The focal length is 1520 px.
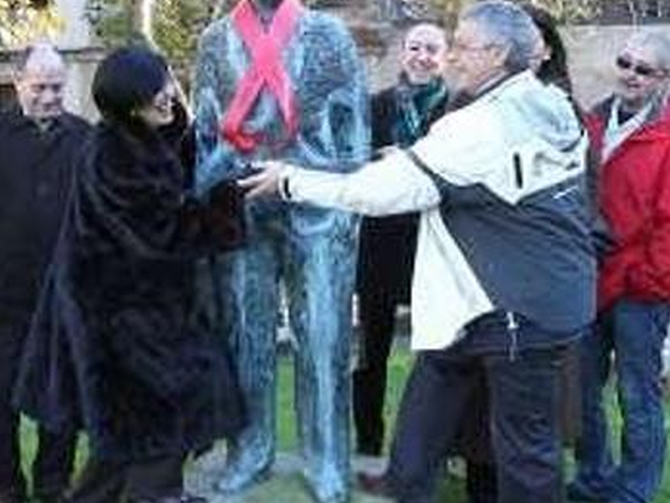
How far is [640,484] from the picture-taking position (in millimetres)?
5784

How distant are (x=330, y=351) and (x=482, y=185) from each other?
1.02m

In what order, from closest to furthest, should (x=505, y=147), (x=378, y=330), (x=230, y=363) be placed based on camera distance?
(x=505, y=147)
(x=230, y=363)
(x=378, y=330)

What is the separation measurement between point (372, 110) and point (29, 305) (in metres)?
1.50

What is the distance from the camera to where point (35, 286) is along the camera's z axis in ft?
18.6

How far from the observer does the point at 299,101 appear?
4.95m

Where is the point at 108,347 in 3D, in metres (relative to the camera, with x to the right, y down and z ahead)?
(-0.73, 0.31, 4.87)

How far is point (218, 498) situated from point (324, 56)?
5.06ft

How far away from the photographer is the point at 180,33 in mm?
29034

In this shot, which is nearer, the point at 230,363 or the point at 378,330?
the point at 230,363

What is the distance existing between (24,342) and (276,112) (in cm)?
144

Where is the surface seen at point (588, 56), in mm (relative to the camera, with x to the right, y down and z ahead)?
(5212, -4009, 31280)

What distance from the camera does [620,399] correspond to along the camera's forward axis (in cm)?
572

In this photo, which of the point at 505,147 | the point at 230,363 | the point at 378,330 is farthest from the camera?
the point at 378,330

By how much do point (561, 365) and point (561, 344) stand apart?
16 cm

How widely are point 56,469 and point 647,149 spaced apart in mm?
2537

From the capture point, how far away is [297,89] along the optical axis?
16.2ft

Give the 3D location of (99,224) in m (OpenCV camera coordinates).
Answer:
(-0.75, -0.09, 4.79)

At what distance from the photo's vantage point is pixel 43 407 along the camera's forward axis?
503cm

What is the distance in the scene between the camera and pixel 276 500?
5182mm

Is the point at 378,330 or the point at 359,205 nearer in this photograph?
the point at 359,205

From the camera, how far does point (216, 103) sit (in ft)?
16.4

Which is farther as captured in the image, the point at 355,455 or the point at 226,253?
the point at 355,455
